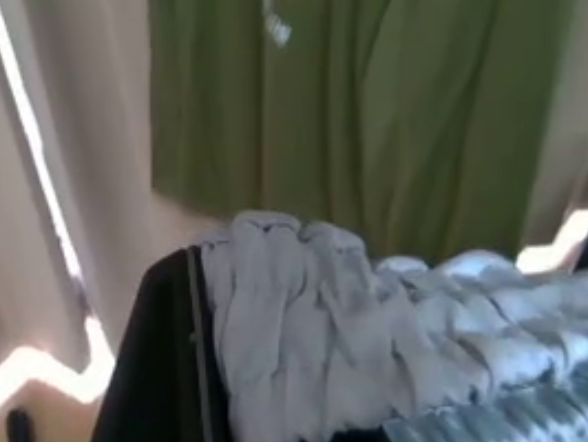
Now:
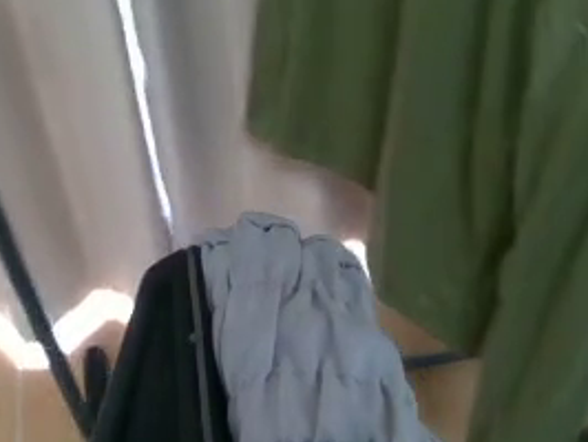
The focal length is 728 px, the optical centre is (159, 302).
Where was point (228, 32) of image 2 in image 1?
[119, 97]
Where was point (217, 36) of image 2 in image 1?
[109, 102]
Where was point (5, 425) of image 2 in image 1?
out of view
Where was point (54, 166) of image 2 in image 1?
out of view
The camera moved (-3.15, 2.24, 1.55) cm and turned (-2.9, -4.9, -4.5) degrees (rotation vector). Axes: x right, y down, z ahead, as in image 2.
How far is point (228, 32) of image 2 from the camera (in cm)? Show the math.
Same point in image 1: (119, 97)
Lens distortion: small
Without the rotation = (119, 97) rotated by (2.9, 4.9, 4.5) degrees = (199, 57)
Disparity in x = 199 - 228 = -29 px
Pixels from centre = 199 - 159 = 40 px
Depth = (focal length · move right - pixels from centre · move ahead) / disparity = (728 · (-3.15) - 40 · 1.55) / (-29) = (-2293.2 - 62) / (-29) = -2355.2 / (-29) = 81.2 cm
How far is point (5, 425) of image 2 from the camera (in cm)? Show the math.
Same point in image 1: out of view, so can't triangulate
Depth by eye ≈ 110.9 cm
